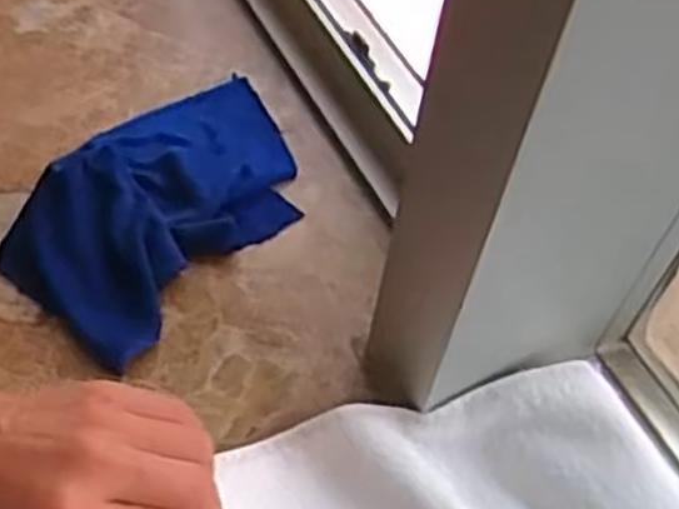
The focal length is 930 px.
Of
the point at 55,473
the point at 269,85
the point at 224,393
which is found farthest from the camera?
the point at 269,85

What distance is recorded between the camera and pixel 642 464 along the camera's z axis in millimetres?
478

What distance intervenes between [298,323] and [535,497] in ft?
0.544

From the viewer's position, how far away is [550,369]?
0.505 metres

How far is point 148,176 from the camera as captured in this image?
594mm

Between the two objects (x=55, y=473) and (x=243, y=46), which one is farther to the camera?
(x=243, y=46)

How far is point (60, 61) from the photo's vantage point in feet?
2.124

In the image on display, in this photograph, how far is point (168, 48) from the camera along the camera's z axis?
663mm

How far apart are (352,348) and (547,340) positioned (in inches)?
4.37

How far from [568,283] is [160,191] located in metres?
0.255

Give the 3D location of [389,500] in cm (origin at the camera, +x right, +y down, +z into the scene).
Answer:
(2.4, 12.3, 46.4)

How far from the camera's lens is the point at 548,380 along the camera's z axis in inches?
19.68

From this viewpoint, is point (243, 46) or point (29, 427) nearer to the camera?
point (29, 427)

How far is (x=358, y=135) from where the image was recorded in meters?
0.611

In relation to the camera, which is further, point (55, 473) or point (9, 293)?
point (9, 293)

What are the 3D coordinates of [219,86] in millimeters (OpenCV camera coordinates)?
(-85, -117, 651)

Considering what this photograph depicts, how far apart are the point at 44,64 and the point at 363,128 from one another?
0.230m

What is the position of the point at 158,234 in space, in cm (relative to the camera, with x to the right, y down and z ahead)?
(-10.7, -1.2, 54.2)

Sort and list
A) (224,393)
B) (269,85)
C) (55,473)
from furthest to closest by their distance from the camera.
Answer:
(269,85) → (224,393) → (55,473)

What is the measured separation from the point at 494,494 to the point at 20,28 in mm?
454

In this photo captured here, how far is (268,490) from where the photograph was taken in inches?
18.10

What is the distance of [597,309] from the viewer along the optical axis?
0.506 meters
